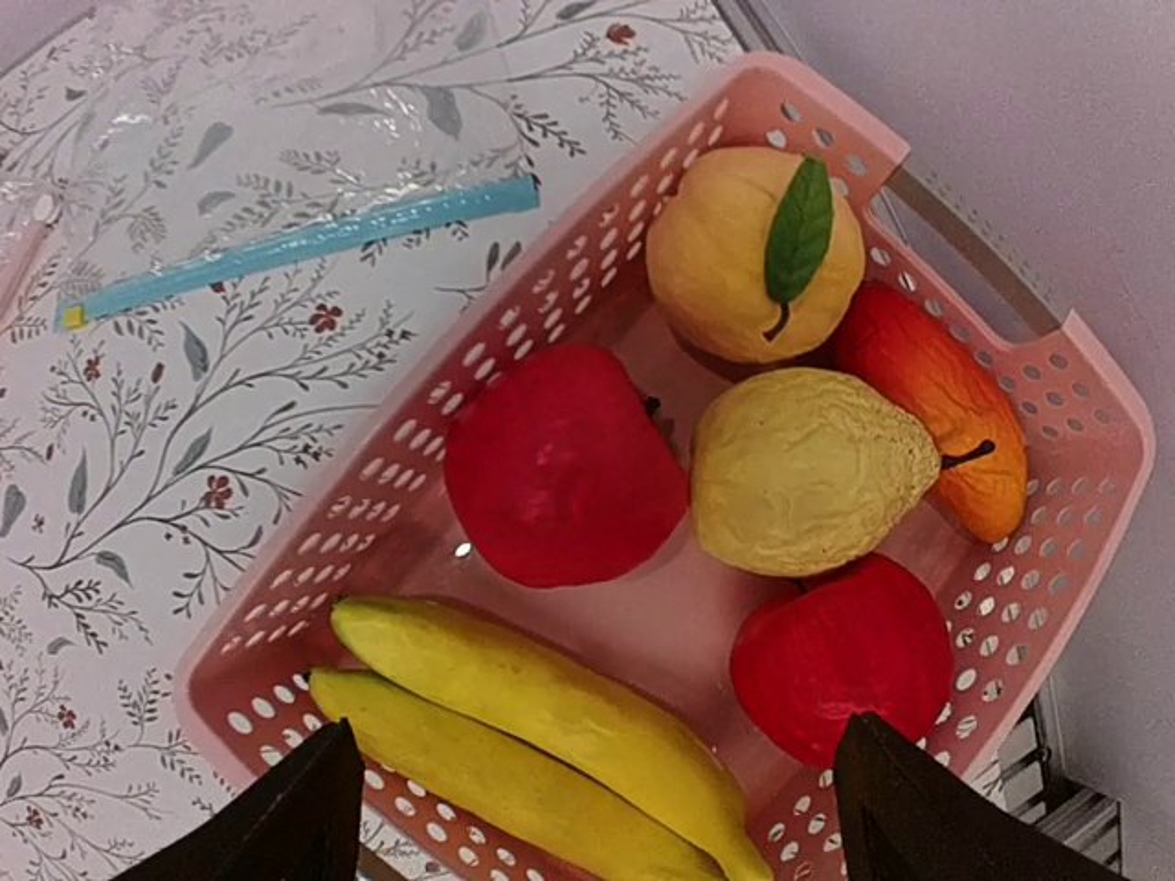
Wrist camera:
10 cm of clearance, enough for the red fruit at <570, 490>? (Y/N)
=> Y
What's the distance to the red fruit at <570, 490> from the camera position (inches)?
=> 6.8
